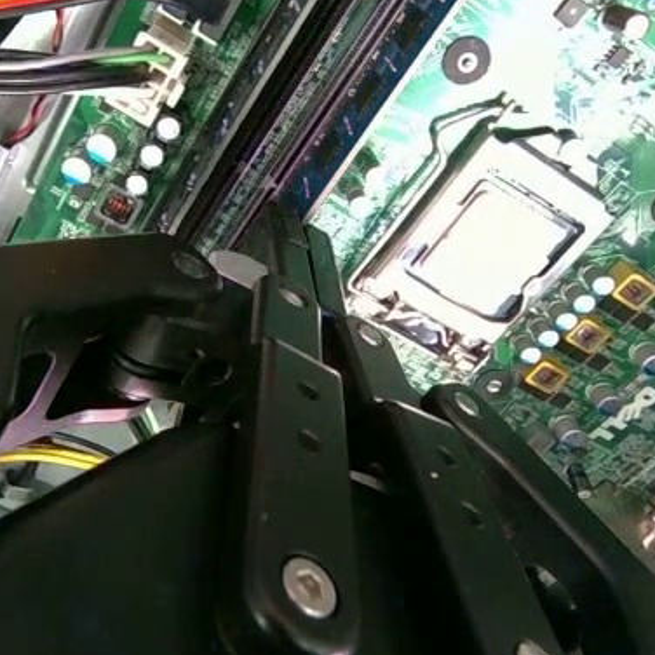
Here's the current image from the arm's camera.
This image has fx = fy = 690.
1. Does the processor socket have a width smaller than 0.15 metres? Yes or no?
Yes.
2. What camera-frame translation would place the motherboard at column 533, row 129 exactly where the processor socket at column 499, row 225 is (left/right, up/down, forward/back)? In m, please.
Left by 0.005 metres, down by 0.024 metres, forward by 0.012 metres.
